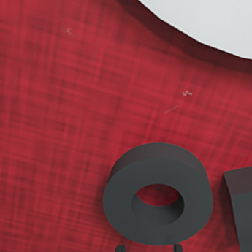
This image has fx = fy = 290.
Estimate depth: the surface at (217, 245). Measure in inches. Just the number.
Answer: 8.1
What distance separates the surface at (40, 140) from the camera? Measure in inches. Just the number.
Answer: 7.3
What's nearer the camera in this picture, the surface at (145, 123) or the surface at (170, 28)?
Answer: surface at (170, 28)
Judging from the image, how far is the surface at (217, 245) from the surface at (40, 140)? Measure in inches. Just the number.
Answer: 5.7
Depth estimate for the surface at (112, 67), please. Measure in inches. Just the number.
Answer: 6.4
